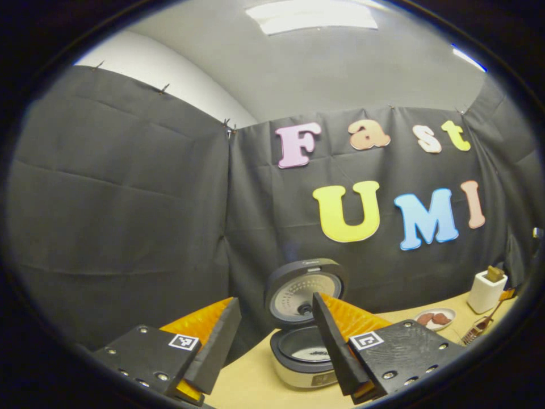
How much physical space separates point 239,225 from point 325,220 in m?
0.503

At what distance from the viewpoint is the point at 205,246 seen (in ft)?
3.037

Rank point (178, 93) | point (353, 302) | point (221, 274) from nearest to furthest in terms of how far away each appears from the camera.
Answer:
point (353, 302) → point (221, 274) → point (178, 93)

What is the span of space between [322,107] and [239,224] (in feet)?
8.365

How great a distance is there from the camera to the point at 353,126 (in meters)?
0.995

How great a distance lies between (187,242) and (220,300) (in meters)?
0.423

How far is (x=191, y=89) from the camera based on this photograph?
1597 mm

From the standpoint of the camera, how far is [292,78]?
1973 mm

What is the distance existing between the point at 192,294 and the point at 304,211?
0.773 metres

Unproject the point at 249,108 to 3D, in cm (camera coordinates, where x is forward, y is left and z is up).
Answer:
(275.9, 41.0, 190.4)

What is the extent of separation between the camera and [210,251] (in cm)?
94.4

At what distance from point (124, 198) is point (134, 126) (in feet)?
1.395

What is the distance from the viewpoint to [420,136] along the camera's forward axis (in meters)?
0.790

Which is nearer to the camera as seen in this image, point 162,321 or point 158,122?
point 162,321

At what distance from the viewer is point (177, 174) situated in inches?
34.28

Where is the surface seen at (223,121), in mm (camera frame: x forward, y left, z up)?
(1460, 452, 864)

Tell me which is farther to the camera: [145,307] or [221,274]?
[221,274]

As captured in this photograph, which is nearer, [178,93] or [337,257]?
[337,257]

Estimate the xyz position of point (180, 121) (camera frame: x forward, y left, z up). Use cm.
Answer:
(92.9, 58.5, 59.2)

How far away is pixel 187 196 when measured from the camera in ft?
2.963

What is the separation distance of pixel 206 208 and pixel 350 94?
2.603 m

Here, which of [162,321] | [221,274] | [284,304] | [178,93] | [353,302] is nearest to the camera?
[284,304]

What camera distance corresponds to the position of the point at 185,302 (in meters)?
0.694
